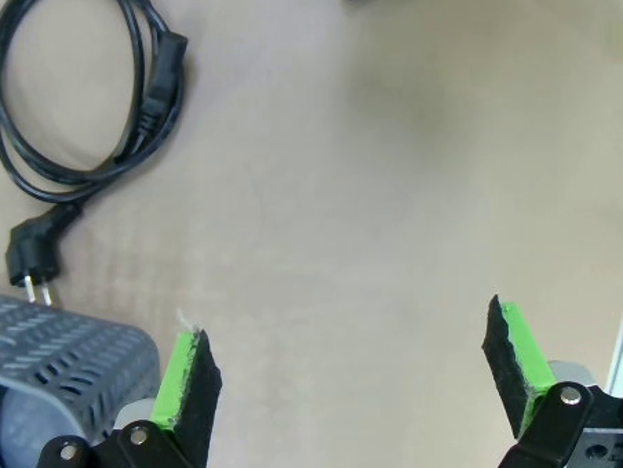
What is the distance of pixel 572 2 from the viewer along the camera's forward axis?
0.887 ft

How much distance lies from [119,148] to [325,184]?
0.128 m

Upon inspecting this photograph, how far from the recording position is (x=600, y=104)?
27.8cm

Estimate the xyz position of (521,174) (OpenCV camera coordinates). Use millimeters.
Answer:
(129, -36, 288)

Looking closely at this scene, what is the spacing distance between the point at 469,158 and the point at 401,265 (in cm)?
7.7

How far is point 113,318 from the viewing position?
0.315m

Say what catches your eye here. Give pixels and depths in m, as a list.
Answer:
- two-pin plug (36, 249): 0.286 m

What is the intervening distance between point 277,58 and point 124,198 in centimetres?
12.9

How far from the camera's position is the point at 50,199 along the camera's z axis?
0.291 metres

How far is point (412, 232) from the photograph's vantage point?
296 mm

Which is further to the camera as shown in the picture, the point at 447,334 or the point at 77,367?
the point at 447,334

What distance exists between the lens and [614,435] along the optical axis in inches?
3.24

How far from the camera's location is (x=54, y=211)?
297mm

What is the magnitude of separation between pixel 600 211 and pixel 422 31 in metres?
0.164

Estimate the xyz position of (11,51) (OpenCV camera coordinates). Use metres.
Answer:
(-0.217, -0.124, 0.296)

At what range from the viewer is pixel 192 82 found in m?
0.292

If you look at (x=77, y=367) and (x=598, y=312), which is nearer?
(x=77, y=367)

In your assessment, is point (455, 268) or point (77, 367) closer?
point (77, 367)
